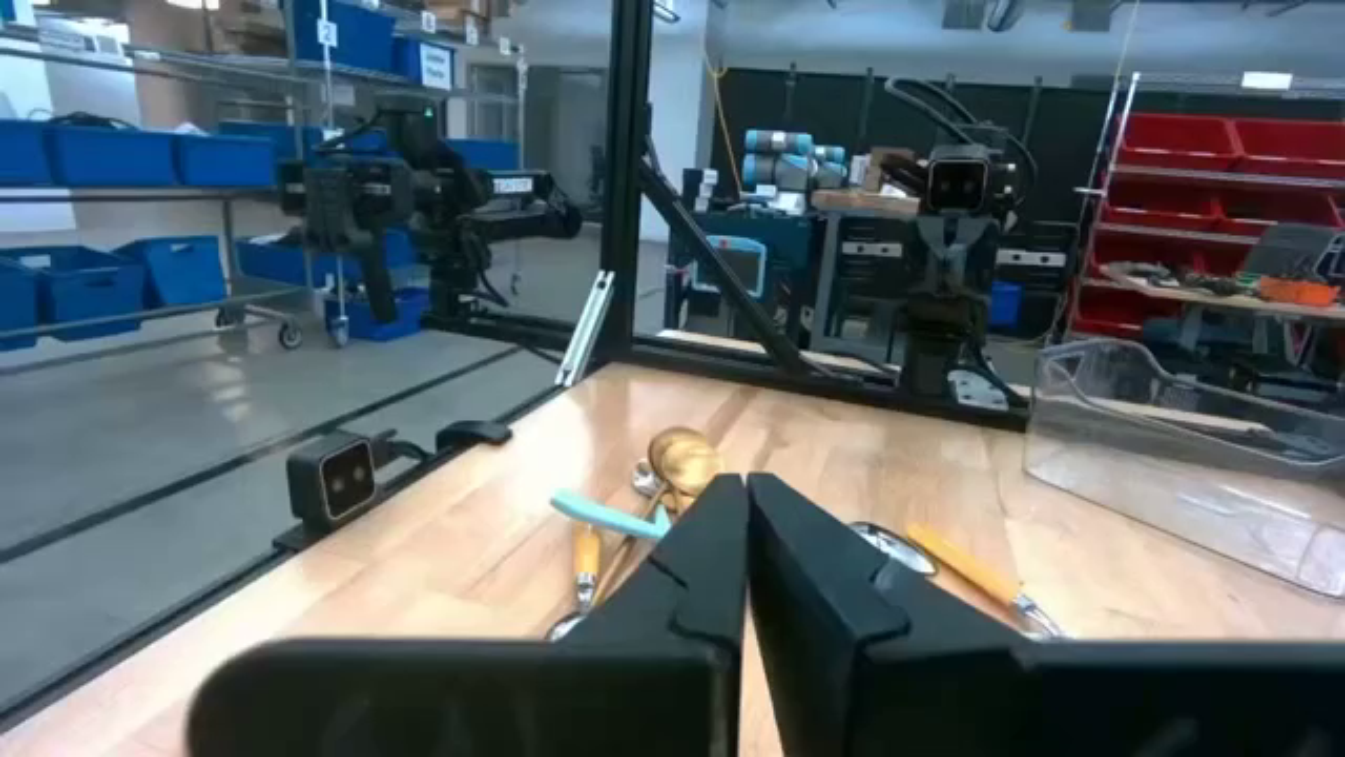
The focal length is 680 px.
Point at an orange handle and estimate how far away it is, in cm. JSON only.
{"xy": [950, 556], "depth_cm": 44.5}
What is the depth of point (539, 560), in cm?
40.8
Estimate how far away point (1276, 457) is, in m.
0.622
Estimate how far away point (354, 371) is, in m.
2.859
